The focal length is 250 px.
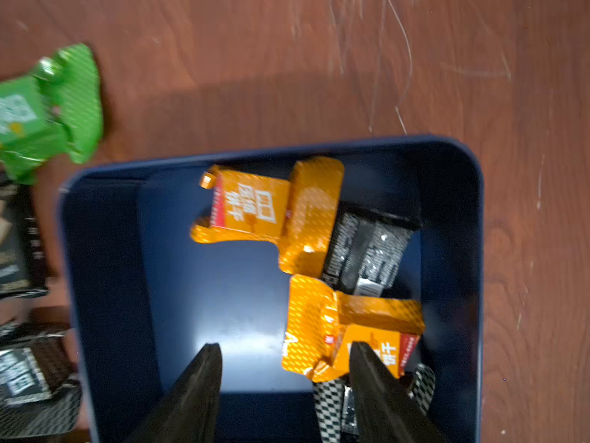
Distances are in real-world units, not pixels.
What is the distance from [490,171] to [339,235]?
10.6 cm

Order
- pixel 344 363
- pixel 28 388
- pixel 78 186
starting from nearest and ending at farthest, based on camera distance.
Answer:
pixel 78 186 < pixel 344 363 < pixel 28 388

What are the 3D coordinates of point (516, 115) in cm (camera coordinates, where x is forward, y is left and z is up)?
(15.7, -13.8, 6.2)

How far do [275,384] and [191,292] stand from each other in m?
0.085

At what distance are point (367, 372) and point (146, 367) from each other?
15.4 centimetres

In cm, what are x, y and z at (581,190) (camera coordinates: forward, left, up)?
(16.2, -18.2, 1.8)

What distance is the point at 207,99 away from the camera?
6.20 inches

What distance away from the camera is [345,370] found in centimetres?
14.7

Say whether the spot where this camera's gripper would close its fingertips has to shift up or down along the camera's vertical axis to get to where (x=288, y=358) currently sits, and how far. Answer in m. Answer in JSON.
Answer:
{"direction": "down", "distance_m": 0.030}

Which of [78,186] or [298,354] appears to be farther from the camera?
[298,354]

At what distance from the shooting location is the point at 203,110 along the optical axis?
158mm

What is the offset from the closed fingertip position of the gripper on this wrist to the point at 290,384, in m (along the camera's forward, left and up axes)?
(0.081, 0.002, -0.058)

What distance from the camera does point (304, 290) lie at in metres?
0.147

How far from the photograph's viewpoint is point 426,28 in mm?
151

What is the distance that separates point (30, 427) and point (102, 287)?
122mm

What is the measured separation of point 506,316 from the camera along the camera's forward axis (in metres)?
0.172

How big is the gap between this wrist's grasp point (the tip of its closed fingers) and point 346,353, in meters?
0.058

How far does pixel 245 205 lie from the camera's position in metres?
0.141

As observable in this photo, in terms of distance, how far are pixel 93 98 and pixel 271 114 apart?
11.1 cm

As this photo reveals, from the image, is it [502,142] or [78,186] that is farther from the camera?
[502,142]

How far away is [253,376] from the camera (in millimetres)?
176

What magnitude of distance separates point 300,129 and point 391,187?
0.068 metres

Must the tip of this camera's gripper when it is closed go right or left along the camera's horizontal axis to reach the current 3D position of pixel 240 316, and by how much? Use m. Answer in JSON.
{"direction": "left", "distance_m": 0.036}

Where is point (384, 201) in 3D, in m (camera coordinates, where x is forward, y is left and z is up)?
(0.162, -0.057, 0.013)

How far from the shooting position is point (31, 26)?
154 millimetres

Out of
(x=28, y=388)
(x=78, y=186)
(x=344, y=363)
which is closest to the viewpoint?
(x=78, y=186)

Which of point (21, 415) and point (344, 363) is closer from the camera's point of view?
point (344, 363)
